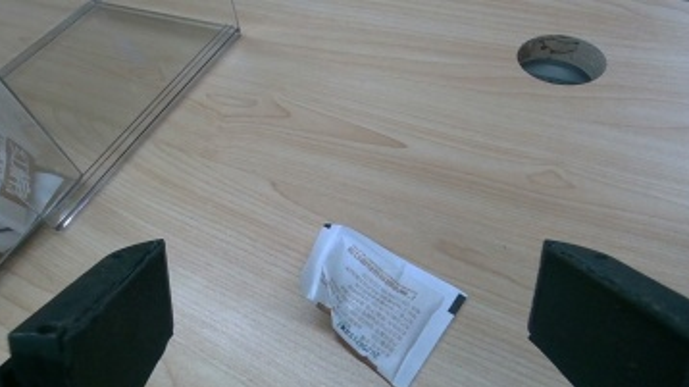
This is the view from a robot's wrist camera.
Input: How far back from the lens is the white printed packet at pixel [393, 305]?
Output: ~173 mm.
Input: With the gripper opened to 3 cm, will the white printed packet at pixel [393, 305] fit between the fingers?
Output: No.
